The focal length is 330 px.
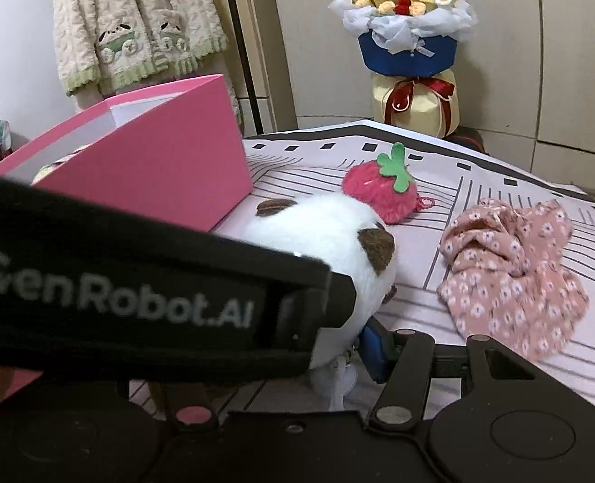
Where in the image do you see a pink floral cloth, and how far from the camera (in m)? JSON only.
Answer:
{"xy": [511, 276], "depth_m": 0.142}

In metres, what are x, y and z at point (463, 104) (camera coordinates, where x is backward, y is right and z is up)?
(-0.727, 0.416, 0.342)

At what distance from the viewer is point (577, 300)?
129 mm

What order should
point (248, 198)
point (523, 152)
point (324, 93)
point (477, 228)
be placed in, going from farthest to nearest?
point (324, 93), point (523, 152), point (248, 198), point (477, 228)

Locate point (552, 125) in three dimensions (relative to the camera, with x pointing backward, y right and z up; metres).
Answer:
(-0.625, 0.630, 0.287)

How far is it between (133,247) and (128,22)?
105.3cm

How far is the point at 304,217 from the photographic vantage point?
4.68 inches

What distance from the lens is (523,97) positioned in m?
0.63

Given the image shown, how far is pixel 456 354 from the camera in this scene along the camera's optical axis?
8.1 cm

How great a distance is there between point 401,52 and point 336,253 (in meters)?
0.56

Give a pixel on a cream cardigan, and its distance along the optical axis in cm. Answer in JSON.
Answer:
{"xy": [134, 13], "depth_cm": 74.0}

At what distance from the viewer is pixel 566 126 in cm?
60.5

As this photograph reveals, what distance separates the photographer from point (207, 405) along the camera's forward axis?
0.06 metres

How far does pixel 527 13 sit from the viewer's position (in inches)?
19.63

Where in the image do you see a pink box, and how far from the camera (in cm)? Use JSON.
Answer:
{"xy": [152, 163], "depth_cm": 20.2}

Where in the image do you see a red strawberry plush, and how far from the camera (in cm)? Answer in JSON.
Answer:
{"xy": [382, 190], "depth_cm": 22.8}

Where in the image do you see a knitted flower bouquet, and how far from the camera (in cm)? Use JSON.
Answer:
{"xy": [411, 45], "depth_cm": 48.7}

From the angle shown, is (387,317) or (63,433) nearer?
(63,433)

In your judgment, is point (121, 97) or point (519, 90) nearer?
point (121, 97)

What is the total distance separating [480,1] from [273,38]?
0.72 meters

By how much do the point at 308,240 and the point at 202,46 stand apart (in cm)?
106.0

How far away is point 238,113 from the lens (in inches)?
47.27
